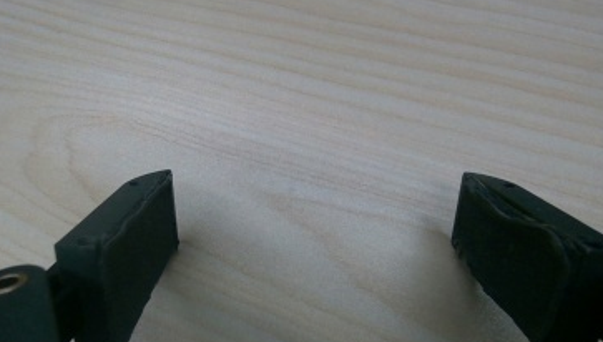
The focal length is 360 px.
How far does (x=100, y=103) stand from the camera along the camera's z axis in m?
0.125

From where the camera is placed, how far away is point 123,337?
64 mm

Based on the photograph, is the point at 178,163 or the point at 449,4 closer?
the point at 178,163

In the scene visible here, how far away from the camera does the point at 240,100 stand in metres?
0.128

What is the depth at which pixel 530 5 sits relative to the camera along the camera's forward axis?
0.157 m

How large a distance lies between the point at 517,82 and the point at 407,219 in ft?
0.237

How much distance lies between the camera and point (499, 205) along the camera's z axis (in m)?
0.076

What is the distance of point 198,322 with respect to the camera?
9.4cm

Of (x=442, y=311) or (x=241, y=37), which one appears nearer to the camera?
(x=442, y=311)

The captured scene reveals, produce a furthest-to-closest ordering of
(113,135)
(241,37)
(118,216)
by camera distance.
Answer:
(241,37) > (113,135) > (118,216)

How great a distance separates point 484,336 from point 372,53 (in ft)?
0.330

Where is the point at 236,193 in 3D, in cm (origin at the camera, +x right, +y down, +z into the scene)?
(-2.0, 0.7, 11.1)

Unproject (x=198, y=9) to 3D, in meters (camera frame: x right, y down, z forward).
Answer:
(-0.044, -0.069, 0.150)

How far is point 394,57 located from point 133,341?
0.420 feet

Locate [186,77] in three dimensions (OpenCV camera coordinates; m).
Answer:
(-0.043, -0.035, 0.132)

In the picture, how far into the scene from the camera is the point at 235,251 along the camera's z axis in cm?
10.3

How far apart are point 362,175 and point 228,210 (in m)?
0.043

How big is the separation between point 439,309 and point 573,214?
0.174ft

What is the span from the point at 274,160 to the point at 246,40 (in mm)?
56

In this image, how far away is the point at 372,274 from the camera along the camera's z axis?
0.333 ft

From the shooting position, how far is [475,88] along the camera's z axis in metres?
0.134

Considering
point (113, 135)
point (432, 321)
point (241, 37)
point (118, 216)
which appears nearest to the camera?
point (118, 216)

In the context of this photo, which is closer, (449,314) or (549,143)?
(449,314)
